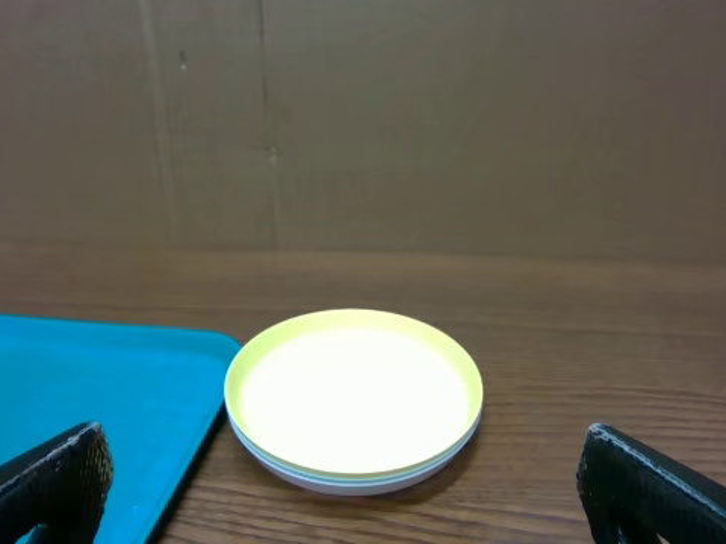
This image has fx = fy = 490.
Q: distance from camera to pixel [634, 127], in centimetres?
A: Somewhere near 54.8 cm.
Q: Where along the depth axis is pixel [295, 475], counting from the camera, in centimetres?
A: Pixel [295, 475] sits about 28.7 cm away.
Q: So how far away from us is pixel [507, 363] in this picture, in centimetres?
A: About 41.8 cm from the camera.
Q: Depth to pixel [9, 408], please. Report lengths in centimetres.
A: 36.1 cm or so.
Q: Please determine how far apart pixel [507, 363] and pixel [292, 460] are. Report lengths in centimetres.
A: roughly 21.1 cm
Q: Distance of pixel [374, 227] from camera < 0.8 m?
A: Yes
